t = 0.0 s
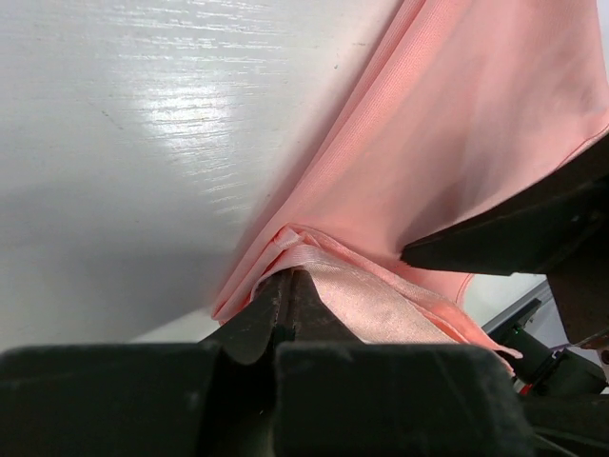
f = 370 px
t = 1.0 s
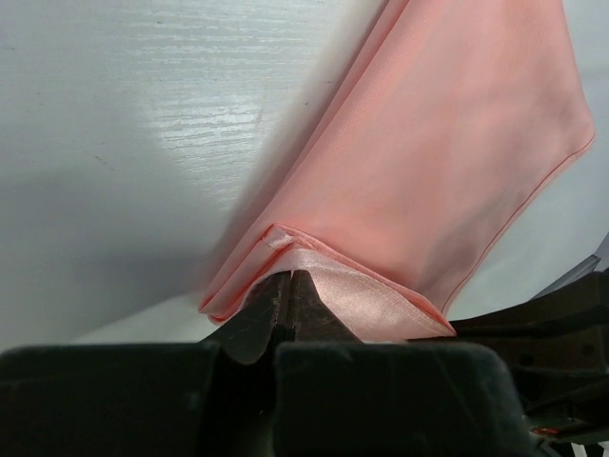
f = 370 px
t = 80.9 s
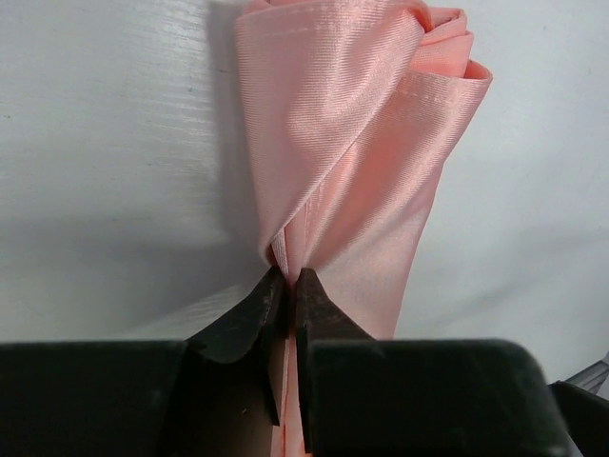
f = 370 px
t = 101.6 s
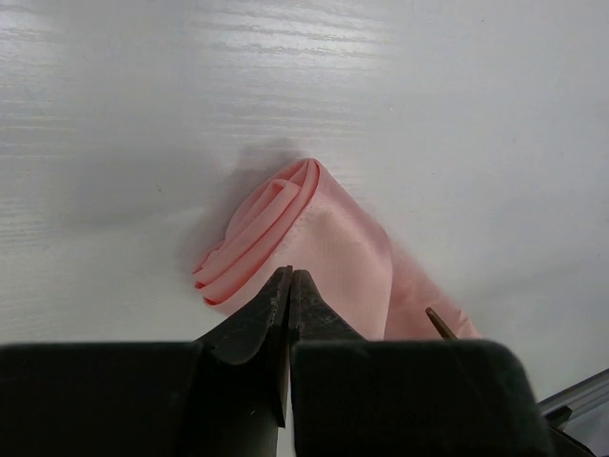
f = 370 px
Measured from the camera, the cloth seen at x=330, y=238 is 17.5cm away.
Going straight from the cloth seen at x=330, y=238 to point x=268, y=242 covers 3.0cm.
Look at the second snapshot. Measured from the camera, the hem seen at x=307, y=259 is 14.4cm away.
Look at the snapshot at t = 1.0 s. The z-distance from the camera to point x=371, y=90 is 13.5cm.
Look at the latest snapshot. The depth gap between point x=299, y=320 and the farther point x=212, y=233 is 8.9cm.
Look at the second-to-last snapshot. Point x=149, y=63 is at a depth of 10.3cm.
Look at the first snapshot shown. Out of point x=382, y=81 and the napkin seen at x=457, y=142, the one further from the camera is the napkin seen at x=457, y=142.
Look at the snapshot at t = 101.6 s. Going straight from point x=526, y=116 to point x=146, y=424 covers 27.8cm.
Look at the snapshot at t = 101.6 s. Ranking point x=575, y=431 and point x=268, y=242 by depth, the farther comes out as point x=575, y=431.
